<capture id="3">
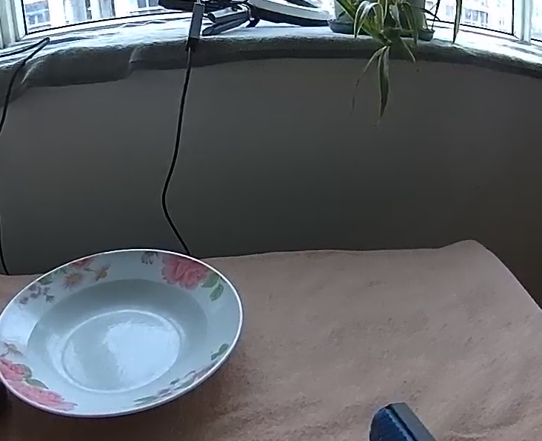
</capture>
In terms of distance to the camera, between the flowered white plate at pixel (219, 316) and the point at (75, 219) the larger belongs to the point at (75, 219).
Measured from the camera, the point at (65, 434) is 9.3in away.
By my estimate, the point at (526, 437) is 9.4in from the camera.
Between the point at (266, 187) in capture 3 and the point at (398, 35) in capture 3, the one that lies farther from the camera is the point at (266, 187) in capture 3.
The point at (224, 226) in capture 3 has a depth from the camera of 22.1in.
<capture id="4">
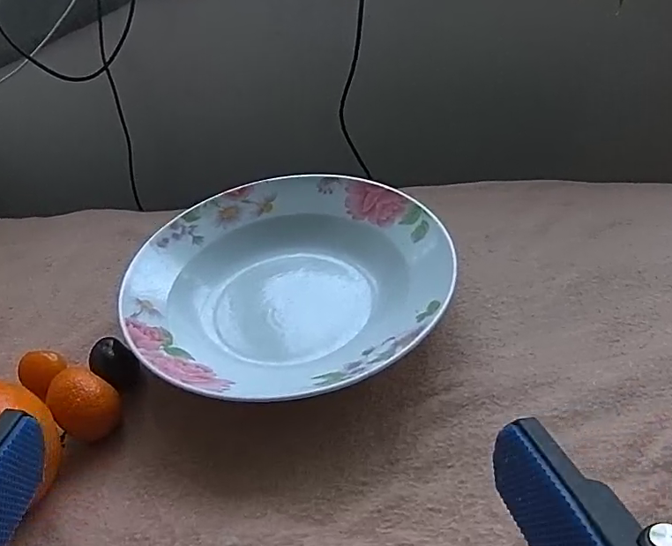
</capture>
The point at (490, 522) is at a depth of 7.5in.
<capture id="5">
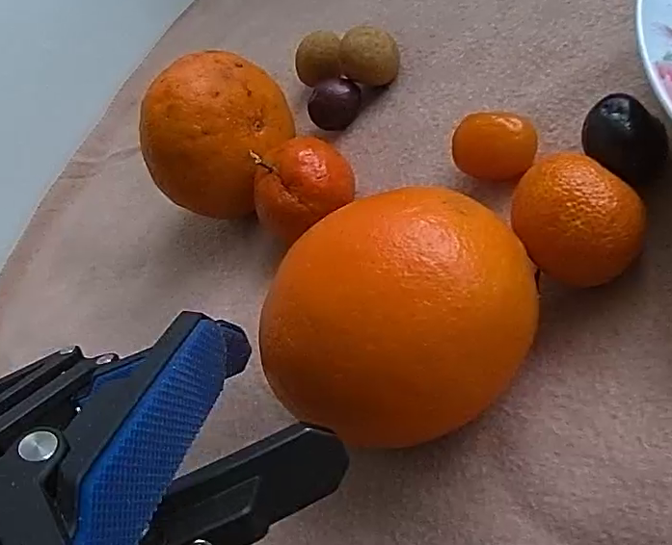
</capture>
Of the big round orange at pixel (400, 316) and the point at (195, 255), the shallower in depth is the big round orange at pixel (400, 316).
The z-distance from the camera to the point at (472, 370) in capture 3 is 11.7in.
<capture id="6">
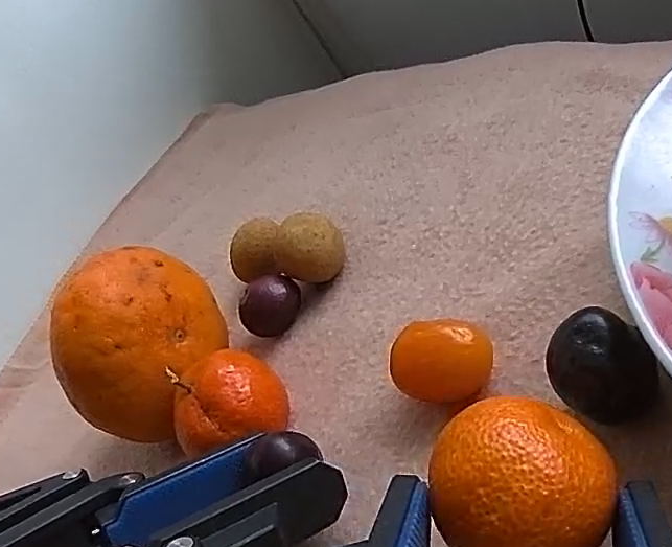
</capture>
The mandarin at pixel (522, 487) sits 4.0in from the camera.
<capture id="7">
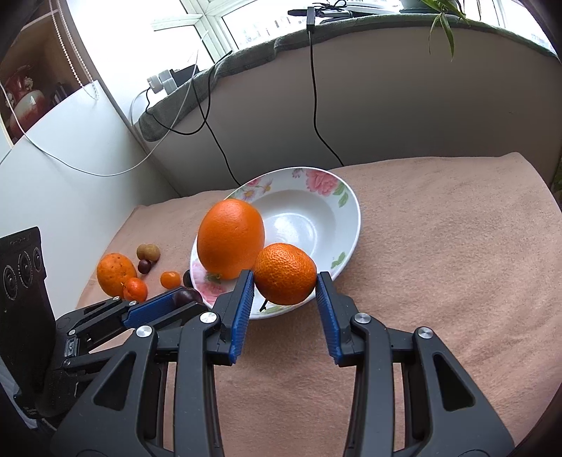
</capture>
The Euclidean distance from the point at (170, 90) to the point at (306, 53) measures 12.9in.
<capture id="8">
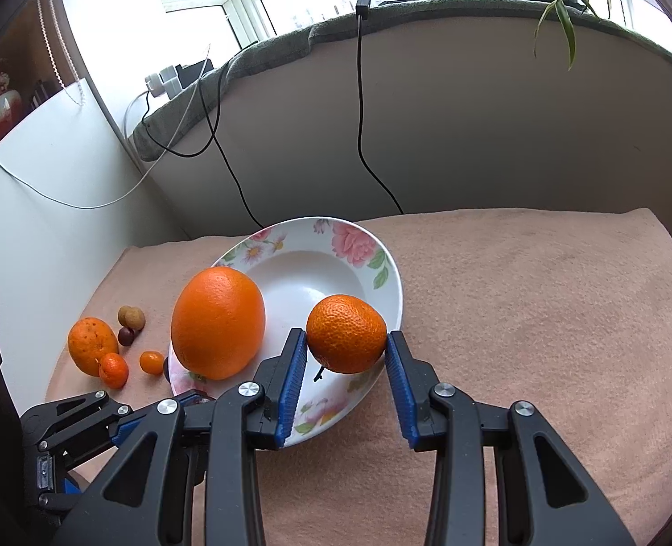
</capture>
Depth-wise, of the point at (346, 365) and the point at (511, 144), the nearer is the point at (346, 365).
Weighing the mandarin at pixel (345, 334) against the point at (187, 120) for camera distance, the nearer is the mandarin at pixel (345, 334).
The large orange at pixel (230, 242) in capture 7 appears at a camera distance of 6.9in.
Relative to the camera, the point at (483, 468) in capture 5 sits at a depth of 5.9in.
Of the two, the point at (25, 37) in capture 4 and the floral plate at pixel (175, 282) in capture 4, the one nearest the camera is the floral plate at pixel (175, 282) in capture 4.
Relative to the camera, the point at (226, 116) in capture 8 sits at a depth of 12.9in.
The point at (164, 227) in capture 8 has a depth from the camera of 21.4in.
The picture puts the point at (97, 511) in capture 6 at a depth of 6.6in.
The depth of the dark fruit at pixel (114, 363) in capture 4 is 9.9in.
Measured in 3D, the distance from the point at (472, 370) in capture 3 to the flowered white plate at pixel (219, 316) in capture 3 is 7.5in.
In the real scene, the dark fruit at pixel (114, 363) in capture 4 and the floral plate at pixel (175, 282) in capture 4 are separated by 2.6in, point to point.
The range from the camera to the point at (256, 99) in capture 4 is 19.1in.
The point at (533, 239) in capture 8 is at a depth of 6.7in.
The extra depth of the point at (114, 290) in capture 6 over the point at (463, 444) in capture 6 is 4.2in.
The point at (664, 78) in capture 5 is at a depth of 5.3in.
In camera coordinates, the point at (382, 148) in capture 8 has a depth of 12.7in.
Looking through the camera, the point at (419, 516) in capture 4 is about 7.8in away.
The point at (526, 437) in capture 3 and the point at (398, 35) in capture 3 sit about 13.4in from each other.
